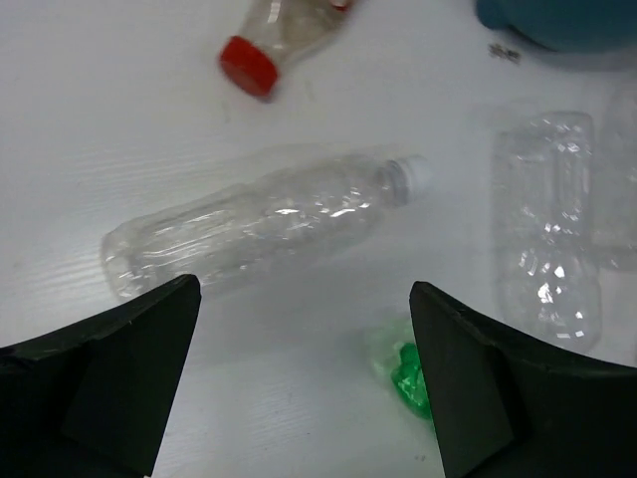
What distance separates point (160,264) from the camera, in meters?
0.27 m
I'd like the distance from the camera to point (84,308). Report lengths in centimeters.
26 cm
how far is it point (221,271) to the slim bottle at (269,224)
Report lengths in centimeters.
5 cm
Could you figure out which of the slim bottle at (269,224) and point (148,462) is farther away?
The slim bottle at (269,224)
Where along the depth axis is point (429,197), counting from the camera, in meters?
0.31 m
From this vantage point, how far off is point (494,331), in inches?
4 in
